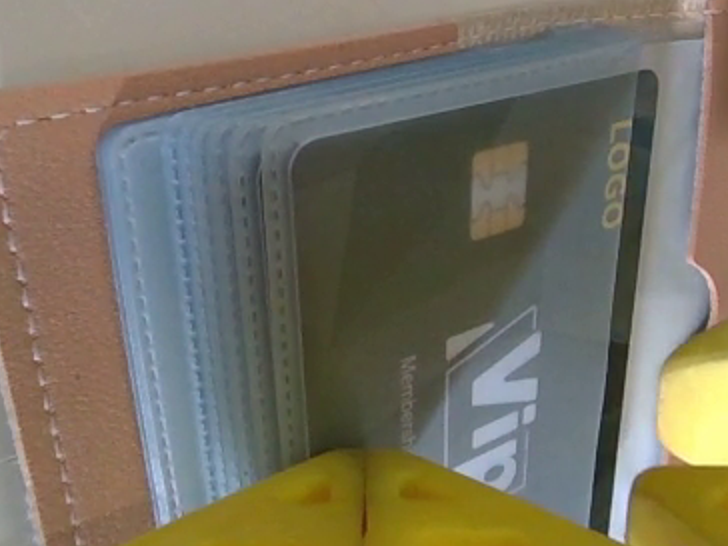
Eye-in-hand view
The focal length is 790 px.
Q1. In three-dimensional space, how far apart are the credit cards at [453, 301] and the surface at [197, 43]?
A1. 1.6 inches.

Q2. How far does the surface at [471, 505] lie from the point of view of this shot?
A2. 3.1 inches.

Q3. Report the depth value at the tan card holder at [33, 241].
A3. 3.0 inches.

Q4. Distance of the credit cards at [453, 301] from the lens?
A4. 3.7 inches.

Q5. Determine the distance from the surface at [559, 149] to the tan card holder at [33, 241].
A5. 2.4 inches.

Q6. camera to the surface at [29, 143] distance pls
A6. 2.9 inches.

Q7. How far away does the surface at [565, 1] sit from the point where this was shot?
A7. 4.2 inches.

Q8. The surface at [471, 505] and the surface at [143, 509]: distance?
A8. 1.6 inches.

